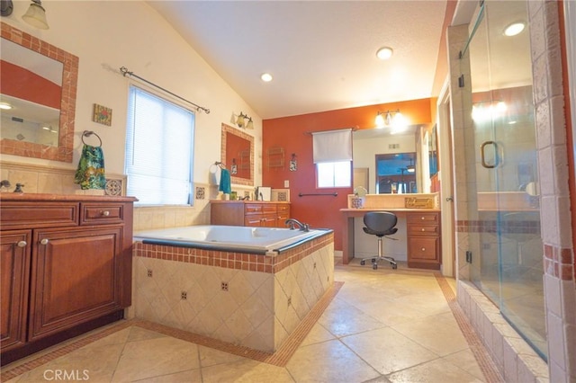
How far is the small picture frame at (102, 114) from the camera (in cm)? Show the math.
Endpoints: (93, 103), (111, 125)
True span ≈ 24.1 cm
Span in pixels = √((111 − 93)² + (125 − 103)²) = 28 px
Focal length ≈ 250 px
Distance from the camera = focal length × true span ÷ span in pixels = 250 × 24.1 ÷ 28 = 215.2 cm
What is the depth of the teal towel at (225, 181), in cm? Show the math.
Endpoints: (225, 168), (225, 193)
True span ≈ 34.8 cm
Span in pixels = 193 − 168 = 25 px
Distance from the camera = focal length × true span ÷ span in pixels = 250 × 34.8 ÷ 25 = 348.0 cm
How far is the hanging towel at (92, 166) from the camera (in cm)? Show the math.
Endpoints: (88, 144), (88, 189)
True span ≈ 34.6 cm
Span in pixels = 189 − 144 = 45 px
Distance from the camera = focal length × true span ÷ span in pixels = 250 × 34.6 ÷ 45 = 192.2 cm
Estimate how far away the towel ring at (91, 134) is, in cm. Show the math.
Endpoints: (81, 137), (102, 141)
True span ≈ 17.4 cm
Span in pixels = √((102 − 81)² + (141 − 137)²) = 21 px
Distance from the camera = focal length × true span ÷ span in pixels = 250 × 17.4 ÷ 21 = 207.1 cm
